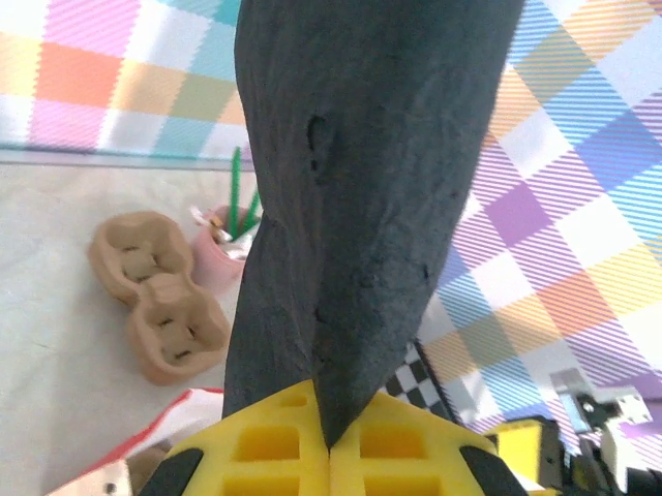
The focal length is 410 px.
Operator: Estimate the true distance between the spot at (559,308) and the spot at (27,334). [cm]
Robot: 77.0 cm
Operator: The spot at (25,391) and the spot at (488,397): which is further from the camera?
Robot: the spot at (488,397)
Operator: what's the real distance the spot at (382,428) to the spot at (628,122)
[cm]
Robot: 71.8 cm
Operator: how much further is the spot at (559,308) than the spot at (123,275) from the cam
[cm]
Robot: 18.4 cm
Operator: Check whether the spot at (382,428) lies at a greater depth than the spot at (628,122).
Robot: no
Operator: If I'm looking through this camera, how far away is the spot at (27,334) (cm)?
Robot: 44.9 cm
